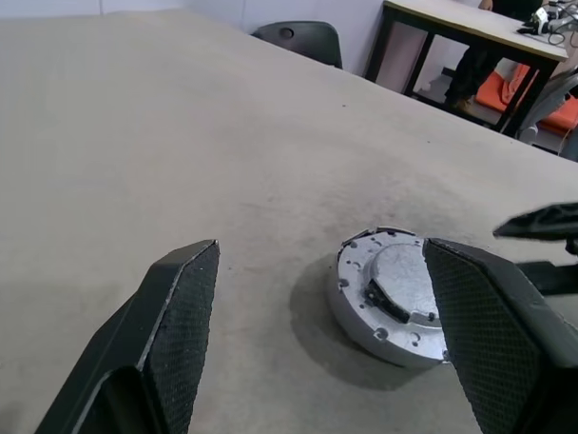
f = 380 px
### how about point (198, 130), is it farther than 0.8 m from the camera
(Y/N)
N

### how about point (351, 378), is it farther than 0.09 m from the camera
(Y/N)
Y

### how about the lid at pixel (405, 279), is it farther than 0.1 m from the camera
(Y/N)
Y

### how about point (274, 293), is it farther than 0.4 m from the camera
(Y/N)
N

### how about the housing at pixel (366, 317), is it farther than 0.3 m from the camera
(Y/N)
N

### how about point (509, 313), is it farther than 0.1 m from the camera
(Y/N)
N

